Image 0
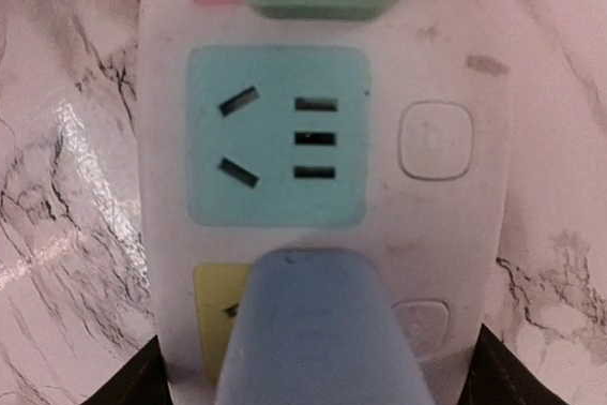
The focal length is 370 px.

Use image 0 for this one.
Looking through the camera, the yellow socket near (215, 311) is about 0.07 m away.
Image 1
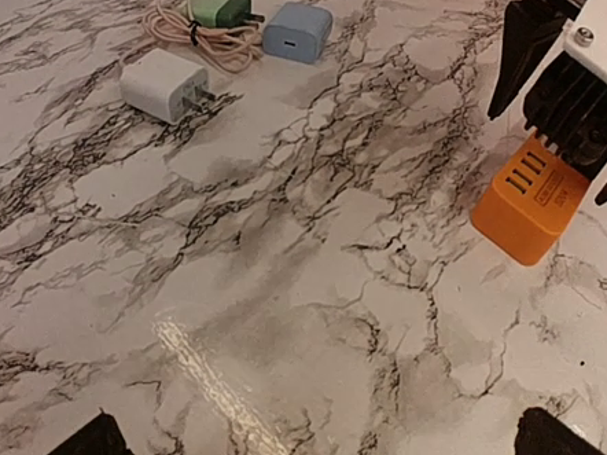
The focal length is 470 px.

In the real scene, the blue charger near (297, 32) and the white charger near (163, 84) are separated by 0.11 m, point to point.
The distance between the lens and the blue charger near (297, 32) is 0.32 m.
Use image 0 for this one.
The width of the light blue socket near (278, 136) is 0.03 m.
